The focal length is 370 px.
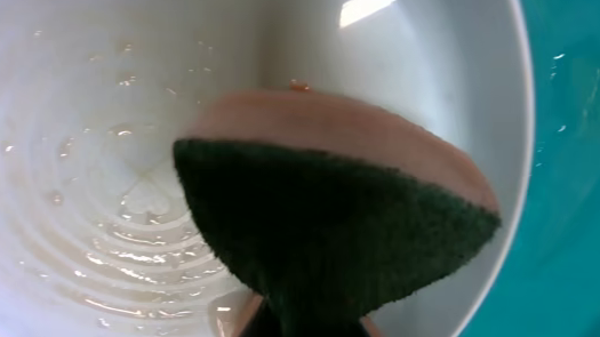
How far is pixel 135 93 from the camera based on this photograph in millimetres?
93

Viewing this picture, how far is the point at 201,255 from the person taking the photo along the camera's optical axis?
111mm

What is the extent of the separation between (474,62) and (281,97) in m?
0.052

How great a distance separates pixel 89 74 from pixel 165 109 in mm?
19

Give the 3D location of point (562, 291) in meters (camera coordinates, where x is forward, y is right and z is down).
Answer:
(0.130, 0.093, 0.044)

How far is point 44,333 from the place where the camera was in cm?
11.8

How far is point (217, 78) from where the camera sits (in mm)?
93

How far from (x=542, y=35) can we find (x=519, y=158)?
0.034 metres

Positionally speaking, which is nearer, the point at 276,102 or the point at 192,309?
the point at 276,102

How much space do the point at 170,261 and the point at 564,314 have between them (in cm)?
13.9

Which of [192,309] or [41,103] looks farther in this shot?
[192,309]

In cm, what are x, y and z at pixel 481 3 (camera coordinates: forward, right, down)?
(9.0, 4.5, -4.1)

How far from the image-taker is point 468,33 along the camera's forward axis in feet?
0.305

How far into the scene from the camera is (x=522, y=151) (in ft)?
0.344

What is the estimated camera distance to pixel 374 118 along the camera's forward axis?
0.098 m

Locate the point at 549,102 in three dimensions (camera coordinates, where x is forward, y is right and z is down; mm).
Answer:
(103, 71, -19)

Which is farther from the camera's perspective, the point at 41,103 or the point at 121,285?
the point at 121,285

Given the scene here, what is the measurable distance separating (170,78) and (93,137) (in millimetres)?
26

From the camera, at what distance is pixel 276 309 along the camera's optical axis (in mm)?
69

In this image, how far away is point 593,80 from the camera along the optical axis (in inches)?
4.00

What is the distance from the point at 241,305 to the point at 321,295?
2.39 inches
